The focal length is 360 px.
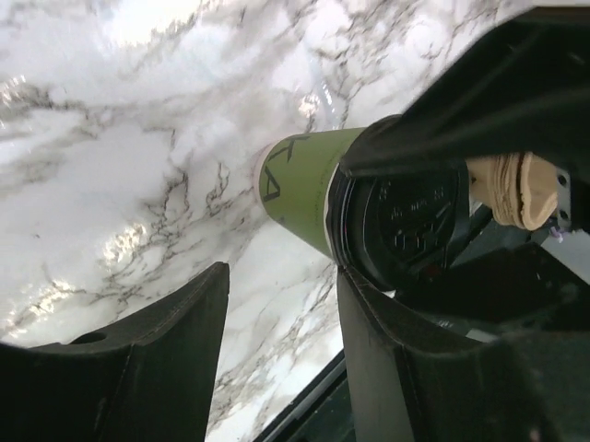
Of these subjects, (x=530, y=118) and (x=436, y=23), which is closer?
(x=530, y=118)

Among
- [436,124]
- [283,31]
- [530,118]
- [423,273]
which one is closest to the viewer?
[530,118]

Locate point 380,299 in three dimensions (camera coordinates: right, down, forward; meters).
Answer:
(0.023, 0.021, 0.101)

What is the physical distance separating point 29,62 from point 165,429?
0.183 metres

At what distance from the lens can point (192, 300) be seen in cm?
10.1

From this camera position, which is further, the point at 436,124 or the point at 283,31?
the point at 283,31

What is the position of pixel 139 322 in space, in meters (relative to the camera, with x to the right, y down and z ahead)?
(-0.037, 0.023, 0.085)

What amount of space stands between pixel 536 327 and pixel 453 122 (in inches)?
3.80

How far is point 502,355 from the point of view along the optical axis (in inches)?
1.42

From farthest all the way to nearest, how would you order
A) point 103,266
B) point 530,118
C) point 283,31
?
1. point 283,31
2. point 103,266
3. point 530,118

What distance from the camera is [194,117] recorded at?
22.0cm

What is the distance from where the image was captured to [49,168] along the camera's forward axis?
7.27 inches

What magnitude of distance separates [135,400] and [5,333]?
18.2 cm

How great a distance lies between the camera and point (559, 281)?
16.4cm

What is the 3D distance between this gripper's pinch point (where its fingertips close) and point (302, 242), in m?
0.143

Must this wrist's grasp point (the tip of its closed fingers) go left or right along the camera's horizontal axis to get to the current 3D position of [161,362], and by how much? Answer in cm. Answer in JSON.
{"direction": "left", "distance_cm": 2.2}

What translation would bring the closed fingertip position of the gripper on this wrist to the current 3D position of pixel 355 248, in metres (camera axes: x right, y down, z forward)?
(0.031, -0.009, 0.004)

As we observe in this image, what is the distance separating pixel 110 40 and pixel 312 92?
13.2 centimetres

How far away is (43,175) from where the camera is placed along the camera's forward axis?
0.184m

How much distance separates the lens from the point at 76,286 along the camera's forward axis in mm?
205

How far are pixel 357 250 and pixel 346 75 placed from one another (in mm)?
176

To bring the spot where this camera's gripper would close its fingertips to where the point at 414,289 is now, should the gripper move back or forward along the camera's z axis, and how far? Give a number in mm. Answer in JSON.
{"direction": "forward", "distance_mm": 36}

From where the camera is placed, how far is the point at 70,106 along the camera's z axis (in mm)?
184

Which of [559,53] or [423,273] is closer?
[559,53]

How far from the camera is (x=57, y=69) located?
0.177m

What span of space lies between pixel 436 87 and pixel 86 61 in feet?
0.559

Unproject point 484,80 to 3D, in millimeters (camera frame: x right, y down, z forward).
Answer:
(63, -49, 120)
